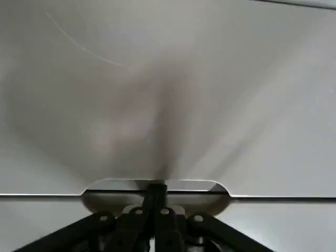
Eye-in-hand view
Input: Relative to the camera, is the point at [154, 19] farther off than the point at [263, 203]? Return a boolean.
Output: False
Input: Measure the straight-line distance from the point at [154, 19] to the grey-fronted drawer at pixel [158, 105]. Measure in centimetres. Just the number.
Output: 5.8
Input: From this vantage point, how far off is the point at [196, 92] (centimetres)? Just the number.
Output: 14.3
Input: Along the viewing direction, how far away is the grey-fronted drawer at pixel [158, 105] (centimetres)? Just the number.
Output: 14.2
